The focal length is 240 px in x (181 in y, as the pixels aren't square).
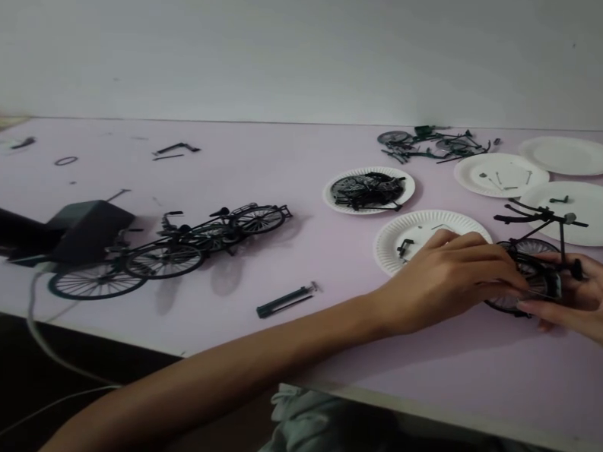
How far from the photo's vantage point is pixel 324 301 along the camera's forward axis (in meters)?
0.285

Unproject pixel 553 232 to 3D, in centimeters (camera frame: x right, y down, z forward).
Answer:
(30.3, 0.6, 21.0)

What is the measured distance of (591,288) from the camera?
125 millimetres

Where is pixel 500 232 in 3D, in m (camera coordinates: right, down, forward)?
(0.244, 0.009, 0.244)

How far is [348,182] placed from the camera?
0.422m

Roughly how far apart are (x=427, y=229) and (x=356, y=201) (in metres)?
0.126

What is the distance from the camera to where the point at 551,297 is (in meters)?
0.142

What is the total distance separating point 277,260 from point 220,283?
0.075 m

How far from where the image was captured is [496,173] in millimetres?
323

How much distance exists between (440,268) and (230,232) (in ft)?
0.983

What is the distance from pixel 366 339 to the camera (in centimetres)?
18.0

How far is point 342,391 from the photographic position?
20.7 cm

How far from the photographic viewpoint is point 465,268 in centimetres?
13.9

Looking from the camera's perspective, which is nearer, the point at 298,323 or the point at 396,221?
the point at 298,323

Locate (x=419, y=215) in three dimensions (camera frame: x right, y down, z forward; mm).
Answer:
(154, -22, 309)

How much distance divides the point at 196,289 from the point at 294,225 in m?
0.157

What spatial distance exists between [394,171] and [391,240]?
189 millimetres

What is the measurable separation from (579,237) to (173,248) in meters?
0.518

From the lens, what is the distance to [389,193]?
36.4cm
